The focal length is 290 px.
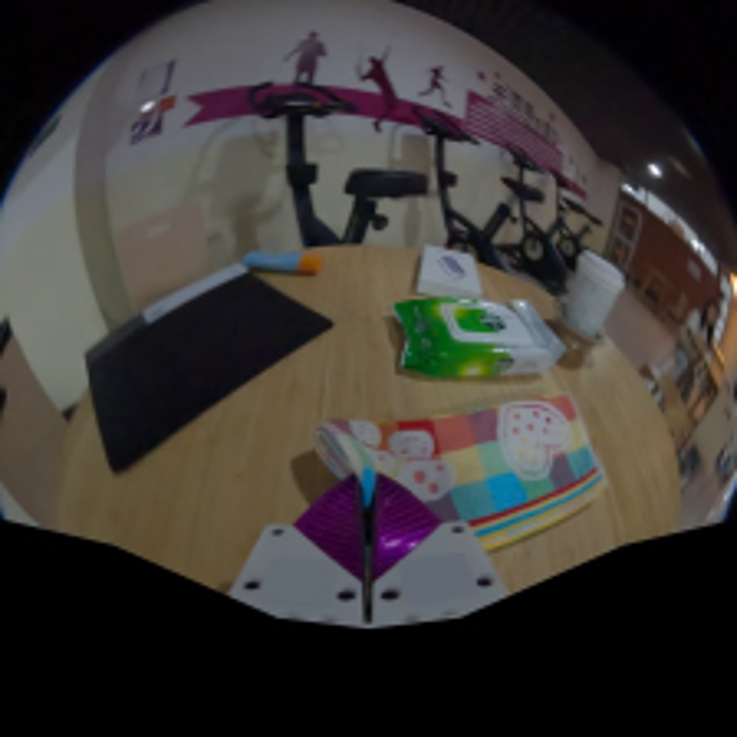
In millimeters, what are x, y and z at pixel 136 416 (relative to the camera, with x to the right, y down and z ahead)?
(-245, 51, 224)

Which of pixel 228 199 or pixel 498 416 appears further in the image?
pixel 228 199

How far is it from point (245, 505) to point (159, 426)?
0.125 m

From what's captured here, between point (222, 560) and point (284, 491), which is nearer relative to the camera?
point (222, 560)

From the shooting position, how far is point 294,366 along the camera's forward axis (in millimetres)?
308

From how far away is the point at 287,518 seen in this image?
0.622ft

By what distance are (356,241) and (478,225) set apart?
2.255m

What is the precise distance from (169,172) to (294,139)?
74.6cm

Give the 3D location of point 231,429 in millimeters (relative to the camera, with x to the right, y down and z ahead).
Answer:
(-126, 57, 241)

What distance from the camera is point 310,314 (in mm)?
374

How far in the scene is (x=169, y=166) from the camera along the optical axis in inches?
37.54

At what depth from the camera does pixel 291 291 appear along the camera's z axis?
0.428 m

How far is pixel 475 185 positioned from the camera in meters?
2.271

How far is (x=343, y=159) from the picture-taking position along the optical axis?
1.556 metres

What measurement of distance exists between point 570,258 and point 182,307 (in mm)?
4435

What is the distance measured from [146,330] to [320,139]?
1.763m

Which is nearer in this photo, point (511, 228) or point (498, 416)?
point (498, 416)

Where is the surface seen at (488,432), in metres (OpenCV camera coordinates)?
(0.106, 0.057, 0.234)

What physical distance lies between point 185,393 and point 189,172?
5.244 ft

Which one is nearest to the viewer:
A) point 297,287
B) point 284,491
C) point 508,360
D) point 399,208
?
point 284,491

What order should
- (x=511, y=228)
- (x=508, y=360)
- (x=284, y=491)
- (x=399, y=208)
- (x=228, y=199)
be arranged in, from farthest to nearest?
(x=511, y=228) → (x=399, y=208) → (x=228, y=199) → (x=508, y=360) → (x=284, y=491)

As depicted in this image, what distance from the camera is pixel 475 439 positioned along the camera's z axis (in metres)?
0.230

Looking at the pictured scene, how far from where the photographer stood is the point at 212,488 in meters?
0.196
